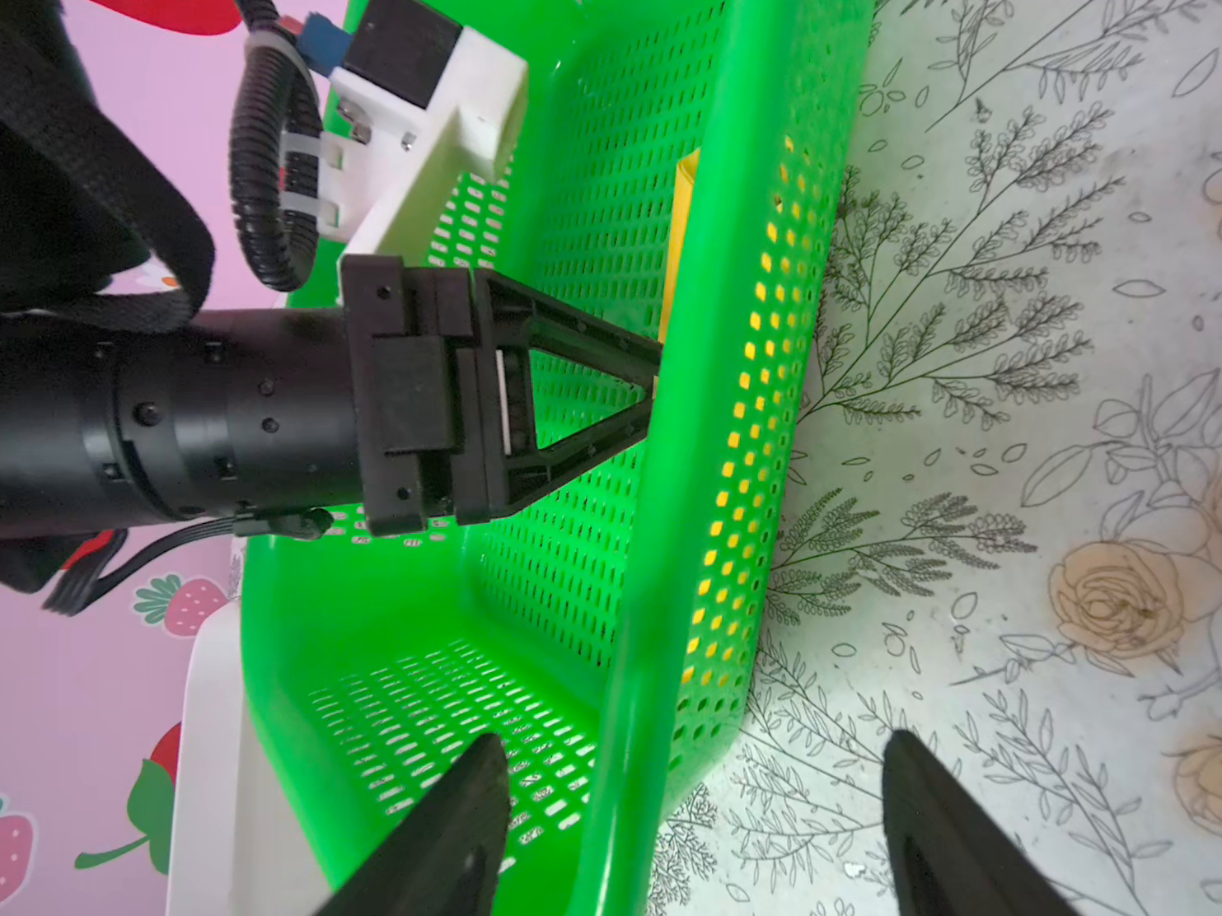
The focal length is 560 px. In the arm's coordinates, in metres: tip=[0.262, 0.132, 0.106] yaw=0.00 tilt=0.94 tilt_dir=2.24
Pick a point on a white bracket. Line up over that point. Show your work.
White bracket: at (443, 139)
Spot straight below the gripper: (893, 687)
Offset right in the image ≈ -0.080 m
Offset up in the image ≈ 0.149 m
Image right, in the arm's axes = (cos(yaw), sin(yaw)) = (cos(0.00), sin(0.00)) = (1.000, 0.000)
Image up, in the arm's axes = (-sin(yaw), cos(yaw)) = (0.000, 1.000)
Move = offset right × image right + offset up × image up = -0.080 × (1.000, 0.000) + 0.149 × (0.000, 1.000) = (-0.080, 0.149) m
Goal = tip + move = (0.262, 0.132) + (-0.080, 0.149) = (0.182, 0.281) m
Distance to move = √((-0.080)² + 0.149²) = 0.169 m
Already lined up (within 0.02 m)? 0.169 ≥ 0.02, so no
